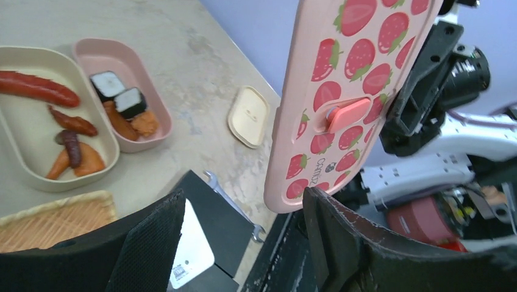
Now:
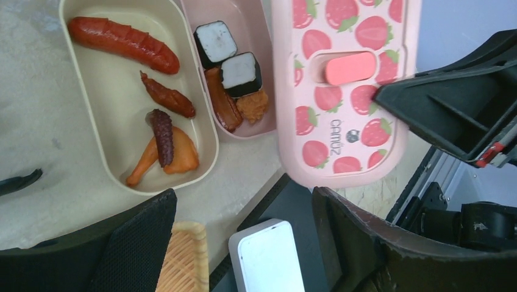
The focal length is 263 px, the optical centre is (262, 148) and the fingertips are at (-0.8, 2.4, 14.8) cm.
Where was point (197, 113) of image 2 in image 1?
[99, 132]
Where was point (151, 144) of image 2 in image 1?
[61, 155]
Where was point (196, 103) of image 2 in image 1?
[96, 125]
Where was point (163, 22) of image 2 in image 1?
[62, 73]
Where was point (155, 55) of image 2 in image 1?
[58, 93]
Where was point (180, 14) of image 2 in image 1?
[76, 65]
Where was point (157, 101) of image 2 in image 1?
[63, 125]
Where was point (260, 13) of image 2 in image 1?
[140, 64]
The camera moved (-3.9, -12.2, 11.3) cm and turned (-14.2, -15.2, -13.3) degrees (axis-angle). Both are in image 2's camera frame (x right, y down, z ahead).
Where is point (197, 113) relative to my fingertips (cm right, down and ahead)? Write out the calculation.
In image 1: (99, 132)
Lens distortion: small
Corrected for the turn = (99, 132) rotated by (14.2, 15.2, 13.3) degrees = (191, 42)
Shift in y = 42 − 113 = -71 px
Pixels from centre = 42 − 148 = -106 px
Depth = (focal length × move down − pixels from centre × move ahead) / shift = (263 × (-12.2) − (-106) × 11.3) / (-71) = (-3208.6 − (-1197.8)) / (-71) = -2010.8 / (-71) = 28.3 cm
Right of the camera = (x − centre x) × depth / focal length = (197 − 262) × 28.3 / 263 = -7.0 cm
Down from the camera = (y − centre y) × depth / focal length = (113 − 148) × 28.3 / 263 = -3.8 cm
From the fingertips = (right, down, depth) − fingertips = (-7.0, -3.8, 28.3) − (-0.8, 2.4, 14.8) = (-6.2, -6.2, 13.5) cm
Would the fingertips close on that exact spot? no
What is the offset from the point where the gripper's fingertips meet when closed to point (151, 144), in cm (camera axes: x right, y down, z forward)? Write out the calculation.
In image 1: (61, 155)
Lens distortion: small
Corrected for the turn = (61, 155) rotated by (14.2, 15.2, 13.3) degrees = (159, 58)
Shift in y = 58 − 144 = -86 px
Pixels from centre = 58 − 148 = -90 px
Depth = (focal length × move down − pixels from centre × move ahead) / shift = (263 × (-12.2) − (-90) × 11.3) / (-86) = (-3208.6 − (-1017)) / (-86) = -2191.6 / (-86) = 25.5 cm
Right of the camera = (x − centre x) × depth / focal length = (151 − 262) × 25.5 / 263 = -10.8 cm
Down from the camera = (y − centre y) × depth / focal length = (144 − 148) × 25.5 / 263 = -0.4 cm
From the fingertips = (right, down, depth) − fingertips = (-10.8, -0.4, 25.5) − (-0.8, 2.4, 14.8) = (-10.0, -2.8, 10.7) cm
Would the fingertips close on that exact spot? no
